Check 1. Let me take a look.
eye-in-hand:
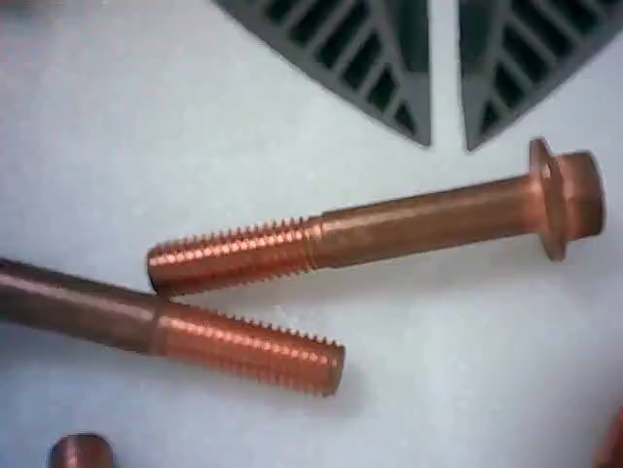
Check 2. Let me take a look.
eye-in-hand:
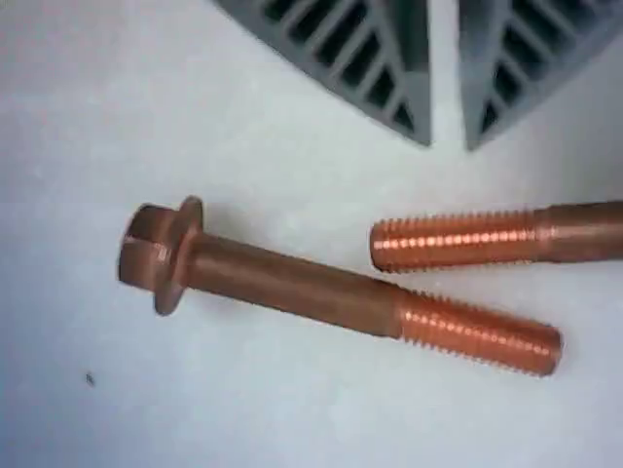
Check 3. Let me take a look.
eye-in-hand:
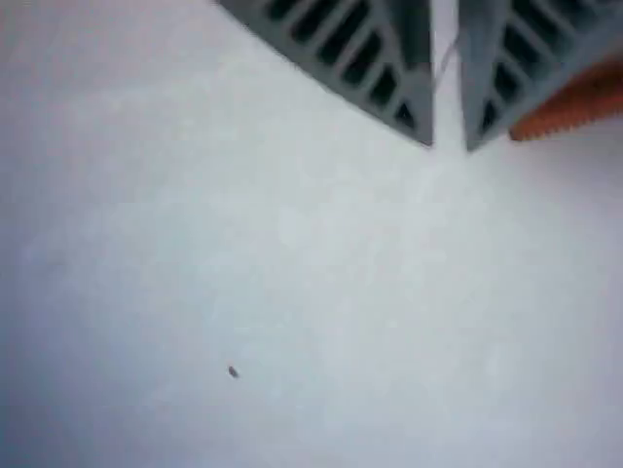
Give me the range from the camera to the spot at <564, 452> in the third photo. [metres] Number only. 0.157
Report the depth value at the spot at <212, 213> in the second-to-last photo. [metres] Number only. 0.168
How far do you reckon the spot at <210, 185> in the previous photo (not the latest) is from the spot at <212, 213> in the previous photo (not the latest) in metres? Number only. 0.011
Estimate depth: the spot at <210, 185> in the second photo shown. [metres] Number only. 0.170
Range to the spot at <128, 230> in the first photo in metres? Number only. 0.173
